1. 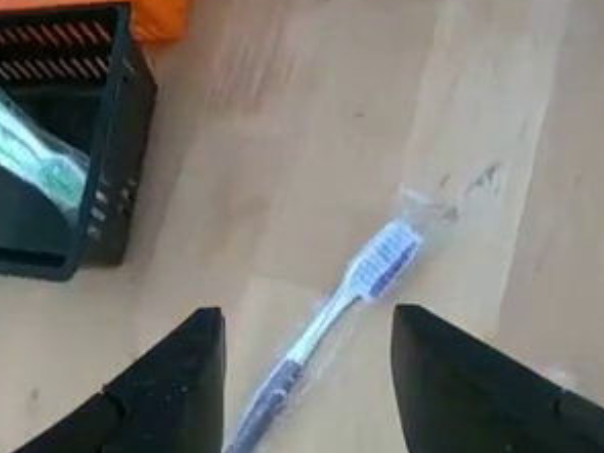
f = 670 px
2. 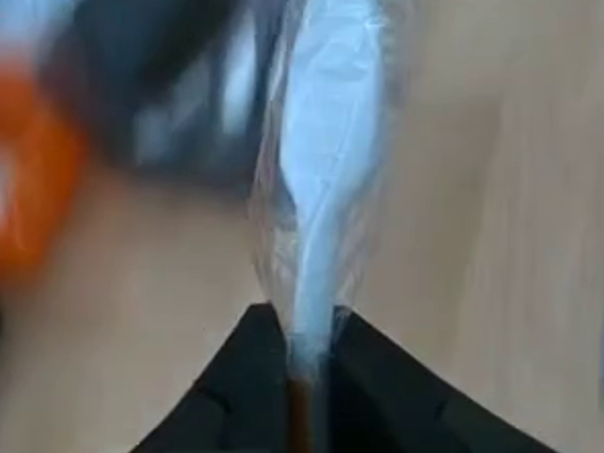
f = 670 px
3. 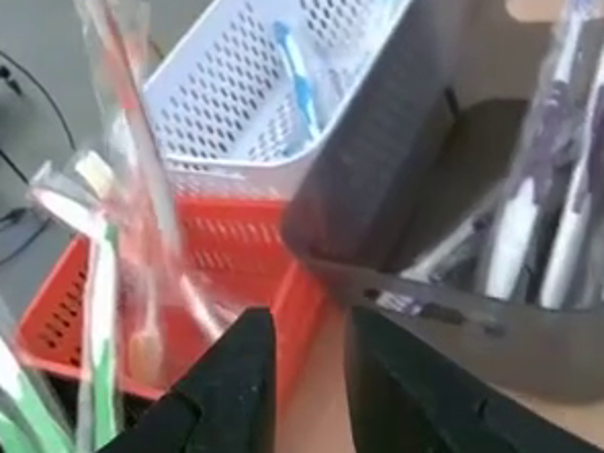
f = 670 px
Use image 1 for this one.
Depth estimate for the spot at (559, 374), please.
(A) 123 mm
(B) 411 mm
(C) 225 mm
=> (C) 225 mm
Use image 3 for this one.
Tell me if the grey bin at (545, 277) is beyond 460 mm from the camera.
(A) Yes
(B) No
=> (B) No
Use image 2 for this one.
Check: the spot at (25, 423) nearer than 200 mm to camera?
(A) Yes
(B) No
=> (B) No
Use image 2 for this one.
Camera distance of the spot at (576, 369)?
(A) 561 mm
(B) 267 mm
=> (B) 267 mm
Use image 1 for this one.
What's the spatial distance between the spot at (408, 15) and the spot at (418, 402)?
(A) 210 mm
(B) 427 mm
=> (A) 210 mm
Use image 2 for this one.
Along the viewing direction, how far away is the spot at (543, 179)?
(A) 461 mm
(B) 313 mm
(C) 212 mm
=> (B) 313 mm
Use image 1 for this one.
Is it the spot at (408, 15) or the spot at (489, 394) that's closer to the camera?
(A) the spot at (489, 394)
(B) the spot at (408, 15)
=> (A) the spot at (489, 394)
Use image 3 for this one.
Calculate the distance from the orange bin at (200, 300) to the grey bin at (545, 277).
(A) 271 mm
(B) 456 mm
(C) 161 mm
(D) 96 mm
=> (C) 161 mm
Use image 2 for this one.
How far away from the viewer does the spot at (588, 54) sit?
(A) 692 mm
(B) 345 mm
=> (B) 345 mm
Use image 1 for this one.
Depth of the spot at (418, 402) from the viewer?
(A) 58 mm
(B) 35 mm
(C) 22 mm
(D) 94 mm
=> (D) 94 mm
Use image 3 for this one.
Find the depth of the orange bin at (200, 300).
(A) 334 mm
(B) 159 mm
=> (A) 334 mm
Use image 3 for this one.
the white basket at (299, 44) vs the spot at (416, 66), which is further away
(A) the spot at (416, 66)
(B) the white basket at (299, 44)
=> (B) the white basket at (299, 44)
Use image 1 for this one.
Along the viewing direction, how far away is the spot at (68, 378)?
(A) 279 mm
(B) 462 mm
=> (A) 279 mm
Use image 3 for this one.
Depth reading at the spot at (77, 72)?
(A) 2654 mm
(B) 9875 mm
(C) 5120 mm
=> (A) 2654 mm
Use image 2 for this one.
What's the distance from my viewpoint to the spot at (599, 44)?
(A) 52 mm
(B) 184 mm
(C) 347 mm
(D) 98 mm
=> (C) 347 mm
